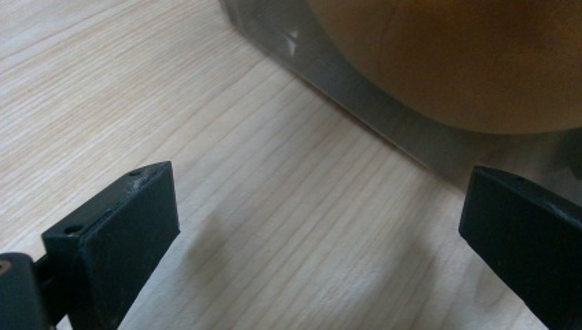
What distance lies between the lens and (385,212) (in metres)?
0.11

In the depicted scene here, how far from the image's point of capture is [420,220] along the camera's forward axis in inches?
4.34

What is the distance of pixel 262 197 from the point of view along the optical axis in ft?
0.37

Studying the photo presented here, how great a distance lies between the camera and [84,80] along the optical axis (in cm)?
13.5

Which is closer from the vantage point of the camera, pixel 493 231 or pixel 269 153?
pixel 493 231

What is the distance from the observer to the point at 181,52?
143 mm

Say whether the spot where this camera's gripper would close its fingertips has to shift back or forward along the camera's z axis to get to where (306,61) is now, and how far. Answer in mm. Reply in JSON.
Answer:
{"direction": "forward", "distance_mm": 22}

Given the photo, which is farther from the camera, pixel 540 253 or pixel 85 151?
pixel 85 151

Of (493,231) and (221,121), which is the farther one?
(221,121)

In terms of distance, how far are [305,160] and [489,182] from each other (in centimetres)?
6.3

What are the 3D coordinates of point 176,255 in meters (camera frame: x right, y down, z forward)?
(-0.040, 0.031, 0.104)

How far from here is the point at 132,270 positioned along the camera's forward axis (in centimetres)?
6.9

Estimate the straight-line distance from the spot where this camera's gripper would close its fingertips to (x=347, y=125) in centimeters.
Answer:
3.2

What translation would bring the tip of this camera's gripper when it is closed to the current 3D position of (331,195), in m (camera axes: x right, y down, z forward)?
(0.006, 0.004, 0.000)

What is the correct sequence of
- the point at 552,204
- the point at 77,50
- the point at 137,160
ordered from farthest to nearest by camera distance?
the point at 77,50 → the point at 137,160 → the point at 552,204

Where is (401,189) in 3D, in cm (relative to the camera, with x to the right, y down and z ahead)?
(4.3, 0.9, 11.6)

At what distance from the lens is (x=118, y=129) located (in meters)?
0.12

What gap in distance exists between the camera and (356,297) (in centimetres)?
9.9

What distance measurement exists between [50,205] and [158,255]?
0.206 feet

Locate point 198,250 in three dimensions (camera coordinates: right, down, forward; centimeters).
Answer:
(-3.3, 3.0, 10.4)

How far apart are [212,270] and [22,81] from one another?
0.408ft

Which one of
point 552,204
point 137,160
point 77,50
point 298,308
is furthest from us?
point 77,50

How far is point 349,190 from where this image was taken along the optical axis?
115 mm

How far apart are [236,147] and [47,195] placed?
7.3 cm

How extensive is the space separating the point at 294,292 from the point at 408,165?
66 mm

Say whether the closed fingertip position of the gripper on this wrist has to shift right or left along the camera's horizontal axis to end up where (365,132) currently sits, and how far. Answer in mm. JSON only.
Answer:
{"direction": "right", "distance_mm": 22}

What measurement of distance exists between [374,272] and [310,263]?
0.02 meters
